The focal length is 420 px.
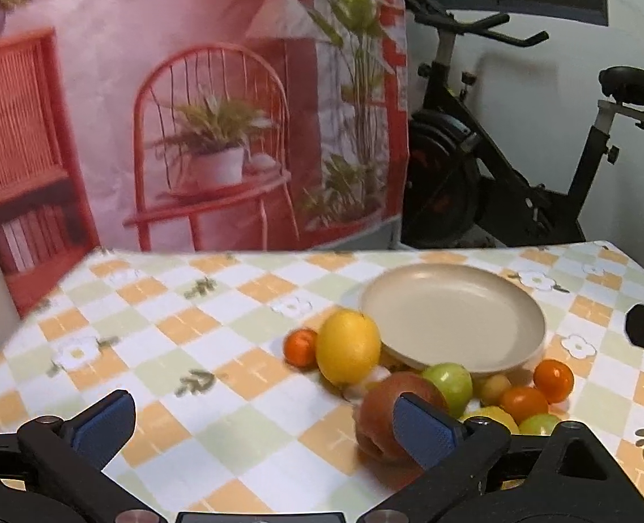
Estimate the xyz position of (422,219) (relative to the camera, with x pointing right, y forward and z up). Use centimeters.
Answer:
(37.6, 155.2, 15.9)

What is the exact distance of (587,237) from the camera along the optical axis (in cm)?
135.4

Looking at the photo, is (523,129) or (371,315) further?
(523,129)

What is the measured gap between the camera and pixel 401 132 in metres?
1.355

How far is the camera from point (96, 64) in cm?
66.5

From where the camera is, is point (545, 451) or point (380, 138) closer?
point (545, 451)

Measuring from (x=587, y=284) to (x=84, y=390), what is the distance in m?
0.614

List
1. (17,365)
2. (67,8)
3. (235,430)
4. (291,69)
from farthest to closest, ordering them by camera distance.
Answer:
(291,69) → (67,8) → (17,365) → (235,430)

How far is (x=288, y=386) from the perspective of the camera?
352 millimetres

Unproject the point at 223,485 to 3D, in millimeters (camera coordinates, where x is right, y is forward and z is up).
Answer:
(-64, 257, -154)

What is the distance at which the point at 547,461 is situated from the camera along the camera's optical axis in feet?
0.237

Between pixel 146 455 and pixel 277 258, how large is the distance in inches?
13.44

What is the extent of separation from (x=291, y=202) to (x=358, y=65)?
458 millimetres

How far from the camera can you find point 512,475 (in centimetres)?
8.4

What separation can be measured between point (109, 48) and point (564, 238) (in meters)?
1.319

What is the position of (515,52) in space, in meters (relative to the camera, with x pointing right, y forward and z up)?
(0.739, 1.321, 0.778)

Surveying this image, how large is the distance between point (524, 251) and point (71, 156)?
81.2 centimetres

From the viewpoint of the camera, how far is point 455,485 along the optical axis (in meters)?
0.069

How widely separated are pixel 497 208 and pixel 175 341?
123.5cm

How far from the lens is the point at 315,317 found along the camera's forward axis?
17.61 inches

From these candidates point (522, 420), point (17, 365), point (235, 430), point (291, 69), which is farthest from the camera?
point (291, 69)

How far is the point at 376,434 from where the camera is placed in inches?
9.76
